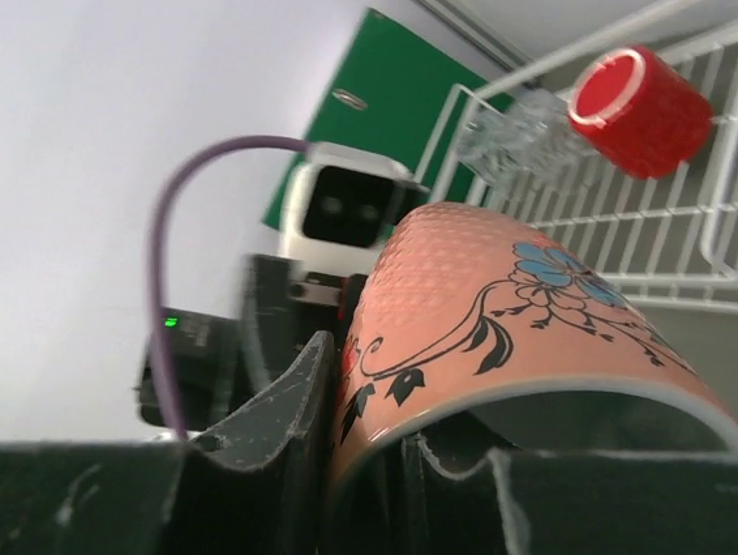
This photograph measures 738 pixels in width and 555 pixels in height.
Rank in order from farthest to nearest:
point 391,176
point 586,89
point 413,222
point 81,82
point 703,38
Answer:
point 81,82 > point 703,38 > point 586,89 > point 391,176 > point 413,222

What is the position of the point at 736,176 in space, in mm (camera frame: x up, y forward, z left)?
(86, 427, -313)

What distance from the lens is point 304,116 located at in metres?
0.725

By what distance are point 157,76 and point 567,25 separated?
53.5 cm

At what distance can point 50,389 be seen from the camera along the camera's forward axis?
0.708 m

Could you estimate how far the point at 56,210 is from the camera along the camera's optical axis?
658mm

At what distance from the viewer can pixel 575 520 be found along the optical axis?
3.1cm

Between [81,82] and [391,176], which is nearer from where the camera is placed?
[391,176]

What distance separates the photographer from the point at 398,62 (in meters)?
0.670

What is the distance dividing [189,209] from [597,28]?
580 millimetres

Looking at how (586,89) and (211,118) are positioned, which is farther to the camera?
(211,118)

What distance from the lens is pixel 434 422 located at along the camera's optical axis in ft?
0.266

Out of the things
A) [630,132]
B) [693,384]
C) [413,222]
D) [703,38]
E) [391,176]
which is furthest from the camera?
[703,38]

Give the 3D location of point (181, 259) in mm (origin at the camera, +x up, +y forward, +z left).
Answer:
(26, 723, 264)

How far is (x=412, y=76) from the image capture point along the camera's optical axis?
676 millimetres

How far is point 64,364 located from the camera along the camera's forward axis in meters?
0.707

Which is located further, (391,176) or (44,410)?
(44,410)

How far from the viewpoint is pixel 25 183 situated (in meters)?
0.639

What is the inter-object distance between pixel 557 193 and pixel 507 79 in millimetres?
165

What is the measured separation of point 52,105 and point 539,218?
61.0 centimetres

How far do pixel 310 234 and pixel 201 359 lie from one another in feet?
0.309

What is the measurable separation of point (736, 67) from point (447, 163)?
1.060 feet

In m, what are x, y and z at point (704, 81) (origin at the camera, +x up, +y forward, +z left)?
(0.189, 0.483, -0.324)
